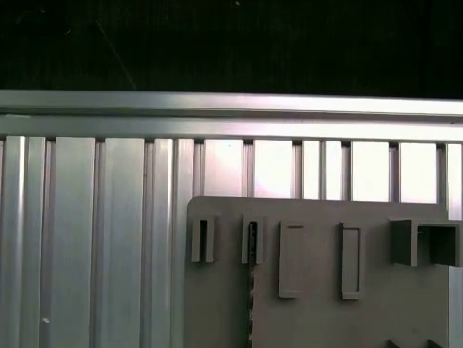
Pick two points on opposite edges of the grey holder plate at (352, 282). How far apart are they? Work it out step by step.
Physical span ≈ 20.7 cm
Opposite edges: (184, 314), (447, 317)
Span in pixels = sqrt((447 - 184)^2 + (317 - 314)^2) = 263 px
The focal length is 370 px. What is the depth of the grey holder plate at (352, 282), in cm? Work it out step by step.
Depth = focal length * physical span / span in pixels = 370 * 20.7 / 263 = 29.1 cm
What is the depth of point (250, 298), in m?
0.28
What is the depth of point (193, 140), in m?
0.30
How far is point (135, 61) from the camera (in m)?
1.09
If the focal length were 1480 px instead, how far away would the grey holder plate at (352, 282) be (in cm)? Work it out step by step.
Depth = focal length * physical span / span in pixels = 1480 * 20.7 / 263 = 116.5 cm
